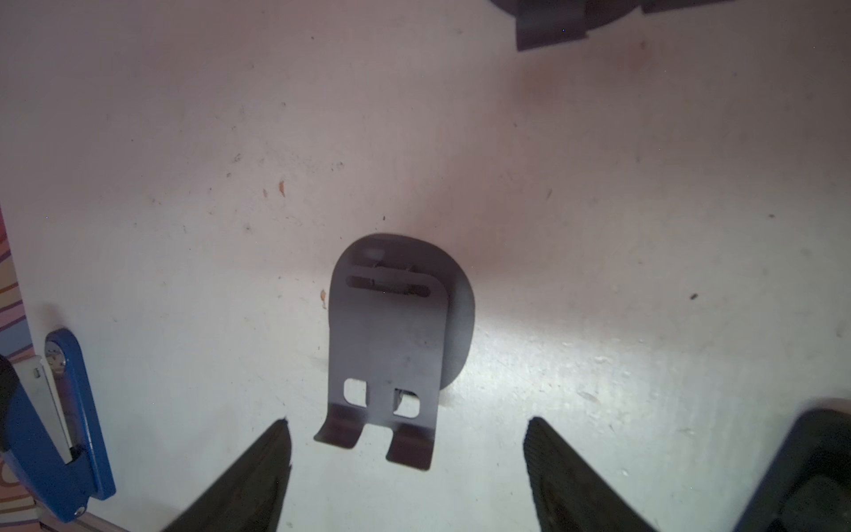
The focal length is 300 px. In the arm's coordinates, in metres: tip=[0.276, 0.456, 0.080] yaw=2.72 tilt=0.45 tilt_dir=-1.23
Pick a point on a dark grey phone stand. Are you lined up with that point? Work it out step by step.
Dark grey phone stand: at (391, 342)
Going straight down, the gripper lands at: (452, 351)
Error right in the picture ≈ -0.027 m
Error up in the picture ≈ 0.008 m
Picture right, in the arm's axes = (cos(yaw), sin(yaw)) = (cos(2.72), sin(2.72)) = (-0.912, 0.409)
Picture up, in the arm's axes = (-sin(yaw), cos(yaw)) = (-0.409, -0.912)
Move = error right * picture right + error up * picture up = -0.027 * (-0.912, 0.409) + 0.008 * (-0.409, -0.912) = (0.021, -0.018) m
Target = tip + move = (0.276, 0.456) + (0.021, -0.018) = (0.297, 0.438) m
Length of the move = sqrt(0.021^2 + (-0.018)^2) = 0.028 m
Lined up (within 0.02 m)? 0.028 >= 0.02, so no
